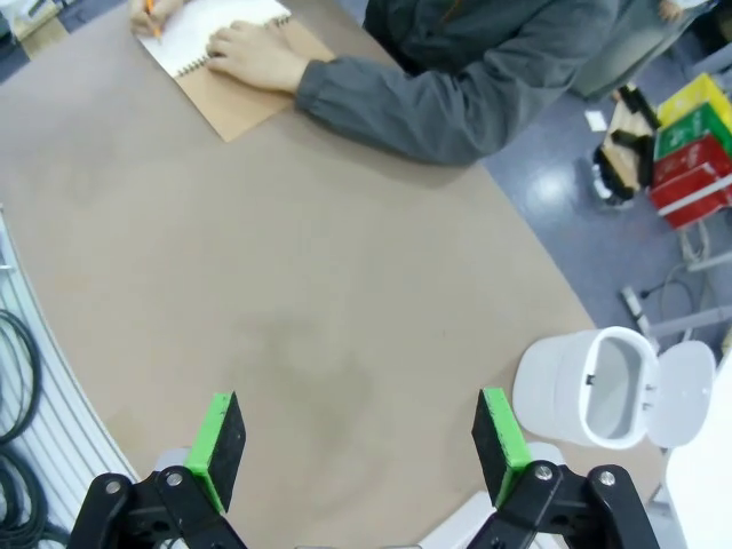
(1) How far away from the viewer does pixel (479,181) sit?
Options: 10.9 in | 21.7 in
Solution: 21.7 in
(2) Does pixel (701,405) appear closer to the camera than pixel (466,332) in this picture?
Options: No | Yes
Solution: Yes
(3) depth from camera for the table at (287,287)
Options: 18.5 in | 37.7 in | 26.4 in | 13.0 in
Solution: 18.5 in
